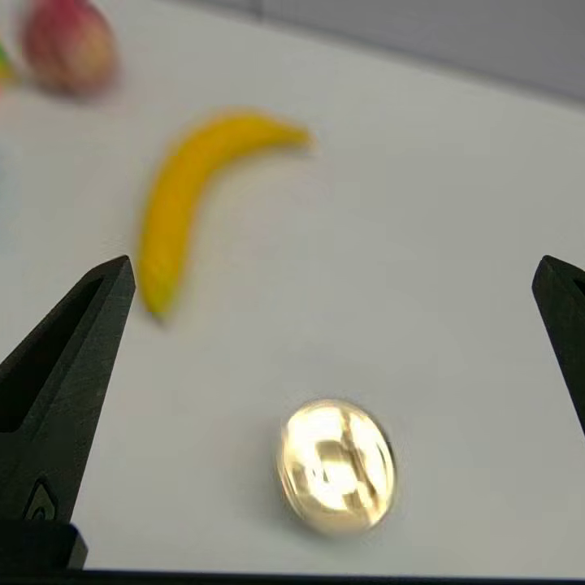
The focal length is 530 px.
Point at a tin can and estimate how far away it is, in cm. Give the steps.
Pixel: (335, 467)
Edge pixels: (332, 400), (339, 533)
Size in the image = sqrt((339 - 332)^2 + (533 - 400)^2) = 133 px
Actual size: about 7.1 cm
Depth = focal length * actual size / size in the image = 530 * 7.1 / 133 = 28.3 cm
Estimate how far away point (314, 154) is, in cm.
46.5
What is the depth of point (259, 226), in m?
0.42
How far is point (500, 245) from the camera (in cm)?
42.9
